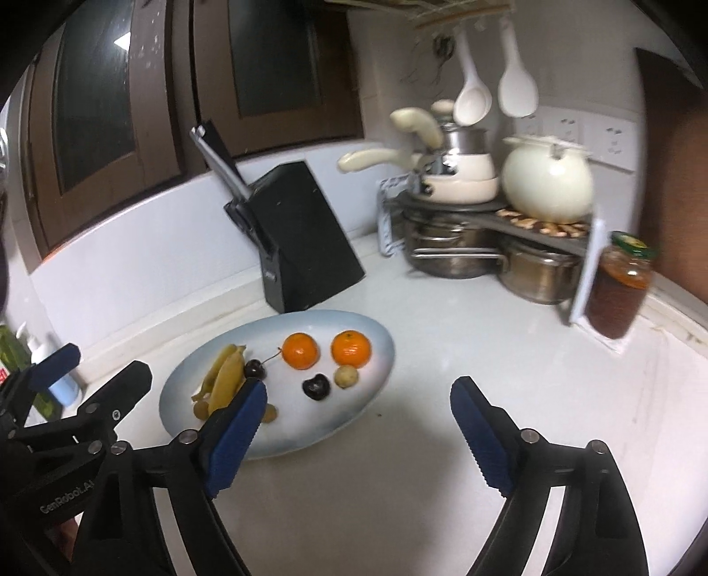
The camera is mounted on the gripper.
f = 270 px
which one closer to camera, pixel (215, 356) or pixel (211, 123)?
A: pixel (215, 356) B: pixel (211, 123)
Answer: B
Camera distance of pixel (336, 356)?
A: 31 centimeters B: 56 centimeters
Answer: A
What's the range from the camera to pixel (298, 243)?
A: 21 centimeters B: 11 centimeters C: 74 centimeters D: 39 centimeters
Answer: D
